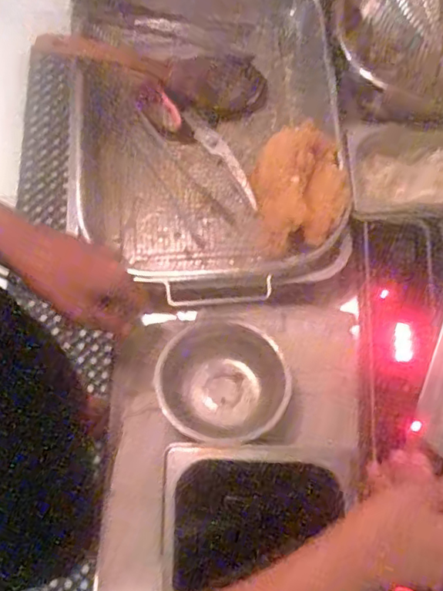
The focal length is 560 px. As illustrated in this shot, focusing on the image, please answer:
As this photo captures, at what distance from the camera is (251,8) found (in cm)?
70.1

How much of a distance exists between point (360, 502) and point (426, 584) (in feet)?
0.291

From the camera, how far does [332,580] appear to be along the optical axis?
51.3 centimetres

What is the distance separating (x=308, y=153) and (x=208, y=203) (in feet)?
0.423

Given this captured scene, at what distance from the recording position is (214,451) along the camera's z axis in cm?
56.0

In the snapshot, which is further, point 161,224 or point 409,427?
point 161,224

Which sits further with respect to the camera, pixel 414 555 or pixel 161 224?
pixel 161 224

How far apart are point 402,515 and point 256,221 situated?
0.336 meters

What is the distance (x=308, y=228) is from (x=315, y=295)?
72mm

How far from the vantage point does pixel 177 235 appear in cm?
64.3

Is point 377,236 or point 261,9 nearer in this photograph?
point 377,236

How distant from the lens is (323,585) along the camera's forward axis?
20.24 inches

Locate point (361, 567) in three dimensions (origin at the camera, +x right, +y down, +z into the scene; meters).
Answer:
(0.132, 0.256, 0.515)

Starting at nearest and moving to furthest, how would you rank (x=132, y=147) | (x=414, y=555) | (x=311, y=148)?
(x=414, y=555) → (x=311, y=148) → (x=132, y=147)

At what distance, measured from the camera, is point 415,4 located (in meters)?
0.597

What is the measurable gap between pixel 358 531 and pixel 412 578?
60 mm

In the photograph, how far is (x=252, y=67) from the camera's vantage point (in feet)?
2.307

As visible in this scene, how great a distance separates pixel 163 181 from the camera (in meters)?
0.669

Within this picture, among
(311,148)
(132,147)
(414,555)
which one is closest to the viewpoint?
(414,555)

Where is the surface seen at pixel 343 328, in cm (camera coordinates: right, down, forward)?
(13.1, 3.6, 60.4)

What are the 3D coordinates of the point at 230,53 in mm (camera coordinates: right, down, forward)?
(11, -296, 711)

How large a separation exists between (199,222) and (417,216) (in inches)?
9.30

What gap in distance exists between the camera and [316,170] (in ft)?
1.926
